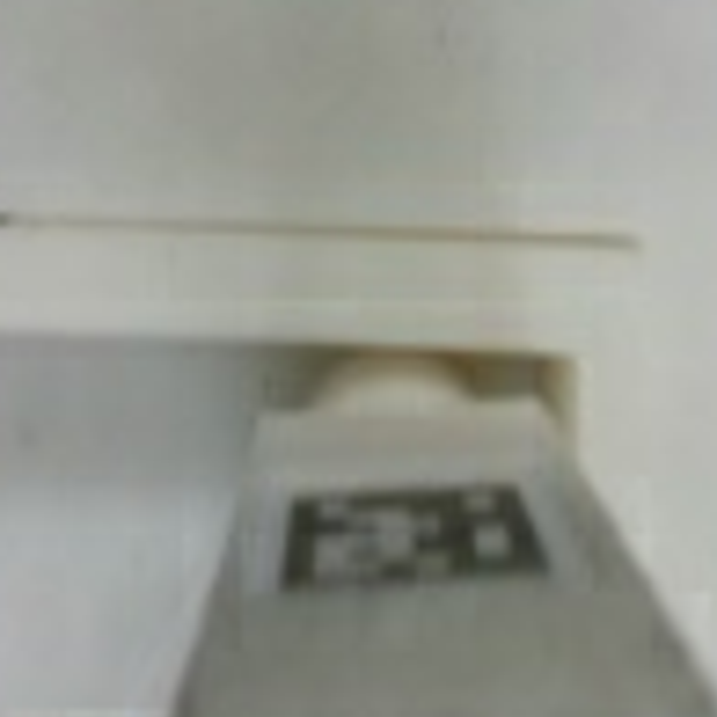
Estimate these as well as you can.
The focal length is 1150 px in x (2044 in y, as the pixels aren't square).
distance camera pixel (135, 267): 5 inches
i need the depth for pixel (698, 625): 5 inches
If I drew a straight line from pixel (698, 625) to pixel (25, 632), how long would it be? 3 inches
